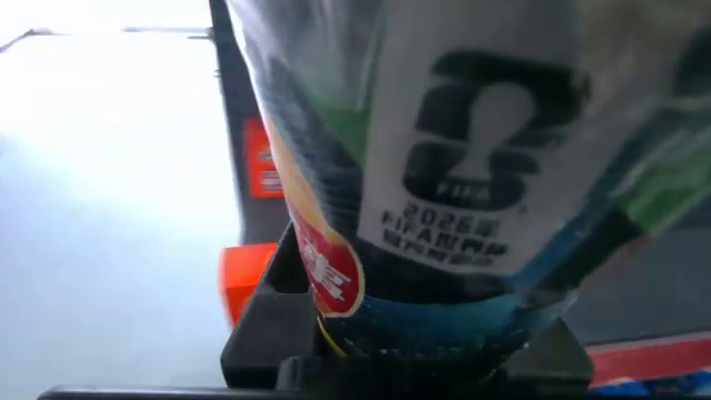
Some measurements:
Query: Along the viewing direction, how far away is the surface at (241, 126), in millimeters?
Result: 422 mm
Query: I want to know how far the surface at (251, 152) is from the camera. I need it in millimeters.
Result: 432 mm
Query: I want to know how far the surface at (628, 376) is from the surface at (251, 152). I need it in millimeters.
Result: 473 mm
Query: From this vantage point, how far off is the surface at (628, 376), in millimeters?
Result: 379 mm
